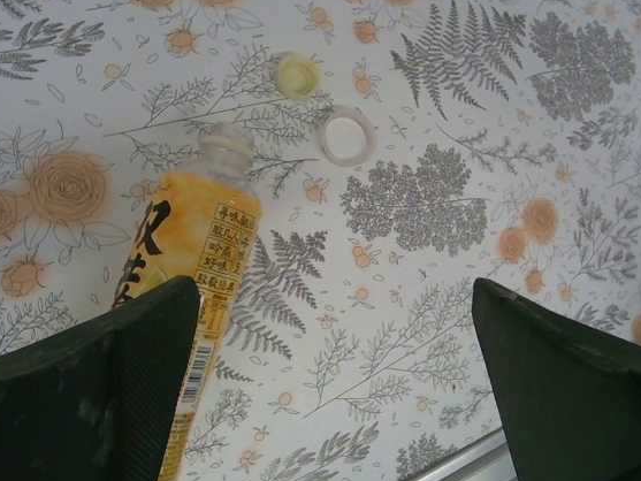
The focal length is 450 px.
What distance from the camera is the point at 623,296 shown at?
0.423 m

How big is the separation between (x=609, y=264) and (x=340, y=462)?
31.0cm

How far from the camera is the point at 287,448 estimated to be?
30.0cm

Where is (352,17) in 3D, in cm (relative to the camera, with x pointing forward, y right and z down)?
(34.2, 2.5, -17.2)

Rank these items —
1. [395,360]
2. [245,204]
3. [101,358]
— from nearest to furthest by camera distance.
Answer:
[101,358], [245,204], [395,360]

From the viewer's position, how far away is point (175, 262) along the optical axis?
8.89 inches

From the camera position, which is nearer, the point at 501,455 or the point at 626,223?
the point at 501,455

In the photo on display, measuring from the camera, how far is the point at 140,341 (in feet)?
0.340

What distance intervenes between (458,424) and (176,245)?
0.256 m

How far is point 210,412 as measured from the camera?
285 mm

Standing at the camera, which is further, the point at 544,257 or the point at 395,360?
the point at 544,257

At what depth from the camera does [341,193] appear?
32.7 cm

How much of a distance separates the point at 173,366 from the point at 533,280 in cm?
34.6

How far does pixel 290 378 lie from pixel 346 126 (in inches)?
7.18

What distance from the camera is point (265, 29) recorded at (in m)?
0.316

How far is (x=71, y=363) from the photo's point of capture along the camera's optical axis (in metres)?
0.079

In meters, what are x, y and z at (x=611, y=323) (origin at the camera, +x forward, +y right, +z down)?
(0.414, 0.272, 0.078)

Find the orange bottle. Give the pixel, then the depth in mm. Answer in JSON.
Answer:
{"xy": [201, 264], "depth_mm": 230}
